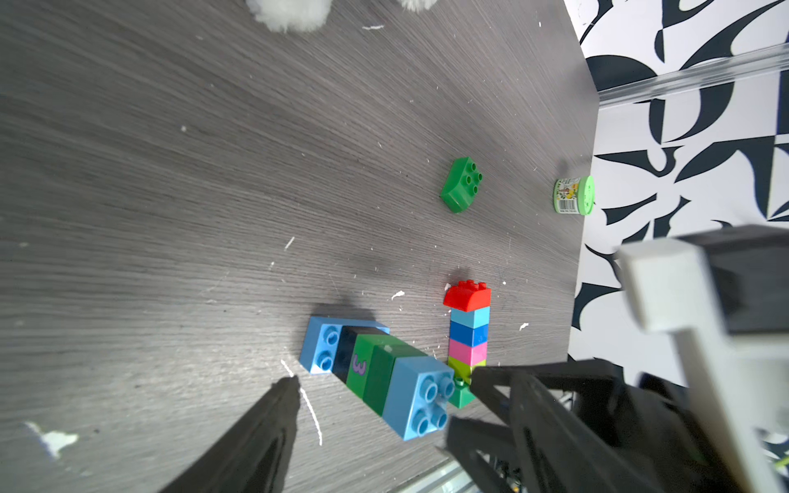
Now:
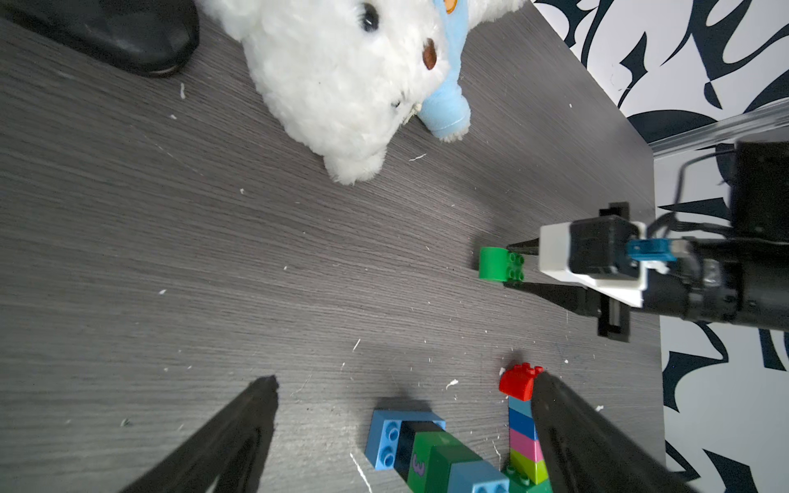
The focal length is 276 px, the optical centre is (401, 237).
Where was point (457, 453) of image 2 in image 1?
[401, 350]
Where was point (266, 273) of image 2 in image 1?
[153, 130]
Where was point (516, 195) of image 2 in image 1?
[478, 108]
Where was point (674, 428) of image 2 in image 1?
[575, 344]
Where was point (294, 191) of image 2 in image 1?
[194, 19]
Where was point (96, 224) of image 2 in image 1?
out of view
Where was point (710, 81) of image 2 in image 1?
[662, 29]
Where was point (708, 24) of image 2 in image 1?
out of view
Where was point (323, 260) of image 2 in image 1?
[243, 130]
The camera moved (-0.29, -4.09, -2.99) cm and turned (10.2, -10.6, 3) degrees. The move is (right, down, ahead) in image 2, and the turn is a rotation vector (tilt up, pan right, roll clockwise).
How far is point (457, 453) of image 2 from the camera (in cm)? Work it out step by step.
In image 1: (401, 350)
Lens distortion: small, but non-square pixels can throw off triangulation
Depth: about 18.4 cm
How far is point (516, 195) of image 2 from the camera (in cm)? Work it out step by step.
In image 1: (478, 108)
Lens distortion: small, but non-square pixels can throw off triangulation
Depth: about 36.1 cm
